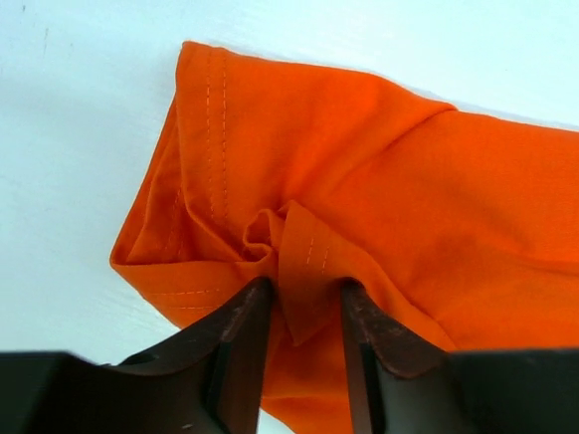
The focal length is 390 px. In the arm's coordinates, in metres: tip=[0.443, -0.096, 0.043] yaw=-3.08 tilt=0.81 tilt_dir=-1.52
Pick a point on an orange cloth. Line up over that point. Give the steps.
Orange cloth: at (487, 229)
Going straight down, the gripper lands at: (306, 284)
Gap right in the picture ≈ 0.077 m
Gap up in the picture ≈ 0.020 m
Picture right, in the arm's axes = (cos(yaw), sin(yaw)) = (cos(-3.08), sin(-3.08)) = (-0.998, -0.062)
Picture up, in the arm's axes = (-sin(yaw), cos(yaw)) = (0.062, -0.998)
Move = gap right * picture right + gap up * picture up = 0.077 * (-0.998, -0.062) + 0.020 * (0.062, -0.998) = (-0.076, -0.025) m
New position = tip + move = (0.443, -0.096) + (-0.076, -0.025) = (0.367, -0.121) m
Length of the move = sqrt((-0.076)^2 + (-0.025)^2) = 0.080 m
Lined up before moving (within 0.02 m)? 0.080 >= 0.02, so no
